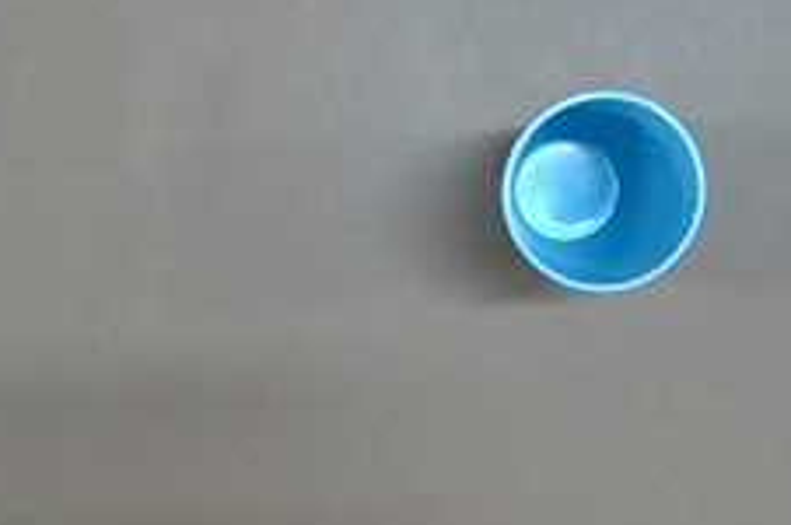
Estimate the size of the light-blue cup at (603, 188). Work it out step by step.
Real size ≈ 8.7 cm
Edge pixels: (603, 92), (603, 292)
Apparent size = 292 - 92 = 200 px
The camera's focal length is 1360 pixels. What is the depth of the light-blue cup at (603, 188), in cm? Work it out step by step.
Depth = focal length * real size / apparent size = 1360 * 8.7 / 200 = 59.2 cm
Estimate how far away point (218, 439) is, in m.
0.655
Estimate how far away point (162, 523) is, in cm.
66.0
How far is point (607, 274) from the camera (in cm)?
59.9
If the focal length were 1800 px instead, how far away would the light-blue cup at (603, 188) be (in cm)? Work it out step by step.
Depth = focal length * real size / apparent size = 1800 * 8.7 / 200 = 78.3 cm
